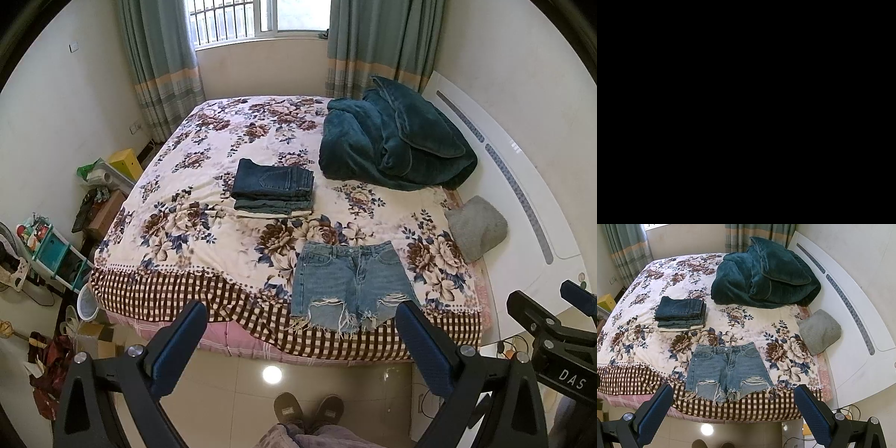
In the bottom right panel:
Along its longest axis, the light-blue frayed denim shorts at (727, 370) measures 462mm.
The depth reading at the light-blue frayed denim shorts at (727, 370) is 823mm.
